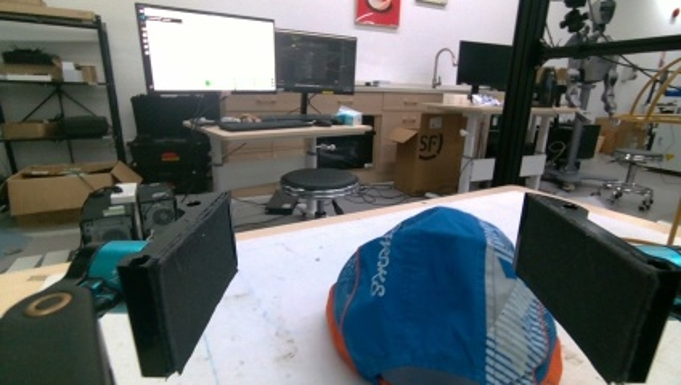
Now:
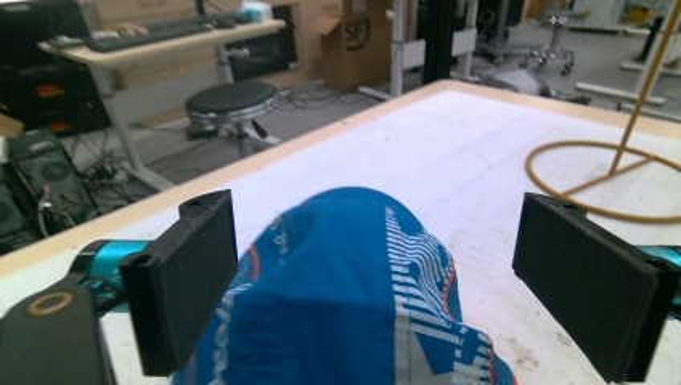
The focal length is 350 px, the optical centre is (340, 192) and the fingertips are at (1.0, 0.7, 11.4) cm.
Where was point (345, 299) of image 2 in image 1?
[459, 234]
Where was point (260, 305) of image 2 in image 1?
[411, 234]
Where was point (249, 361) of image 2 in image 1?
[401, 262]
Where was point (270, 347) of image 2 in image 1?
[415, 256]
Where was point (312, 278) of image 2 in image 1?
[439, 226]
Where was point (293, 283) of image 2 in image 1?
[429, 226]
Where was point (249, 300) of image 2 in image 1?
[404, 232]
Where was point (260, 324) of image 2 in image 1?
[410, 244]
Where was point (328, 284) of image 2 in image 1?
[449, 228]
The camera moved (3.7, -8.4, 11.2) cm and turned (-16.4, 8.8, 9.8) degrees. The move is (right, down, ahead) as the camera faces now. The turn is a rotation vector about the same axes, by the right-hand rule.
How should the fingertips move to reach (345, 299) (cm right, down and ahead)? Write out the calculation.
In image 1: (459, 234)
Lens distortion: small
With the camera's turn undone = (459, 234) rotated by (16.4, -8.8, -9.8) degrees = (399, 118)
Disparity in y = 118 - 299 = -181 px
Pixels from centre = 118 - 192 = -74 px
Depth = (focal length · move down - pixels from centre · move ahead) / disparity = (350 · (-8.4) - (-74) · 11.2) / (-181) = (-2940 - (-828.8)) / (-181) = -2111.2 / (-181) = 11.7 cm
Right of the camera = (x - centre x) · depth / focal length = (345 - 340) · 11.7 / 350 = 0.2 cm
Down from the camera = (y - centre y) · depth / focal length = (299 - 192) · 11.7 / 350 = 3.6 cm
From the fingertips = (right, down, depth) - fingertips = (0.2, 3.6, 11.7) - (1.0, 0.7, 11.4) = (-0.8, 2.9, 0.3) cm
Between the fingers? no
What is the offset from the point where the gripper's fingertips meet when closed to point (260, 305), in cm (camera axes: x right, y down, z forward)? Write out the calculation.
In image 1: (411, 234)
Lens distortion: small
With the camera's turn undone = (411, 234) rotated by (16.4, -8.8, -9.8) degrees = (354, 125)
Disparity in y = 125 - 305 = -180 px
Pixels from centre = 125 - 192 = -67 px
Depth = (focal length · move down - pixels from centre · move ahead) / disparity = (350 · (-8.4) - (-67) · 11.2) / (-180) = (-2940 - (-750.4)) / (-180) = -2189.6 / (-180) = 12.2 cm
Right of the camera = (x - centre x) · depth / focal length = (260 - 340) · 12.2 / 350 = -2.8 cm
Down from the camera = (y - centre y) · depth / focal length = (305 - 192) · 12.2 / 350 = 3.9 cm
From the fingertips = (right, down, depth) - fingertips = (-2.8, 3.9, 12.2) - (1.0, 0.7, 11.4) = (-3.8, 3.2, 0.8) cm
Between the fingers? no
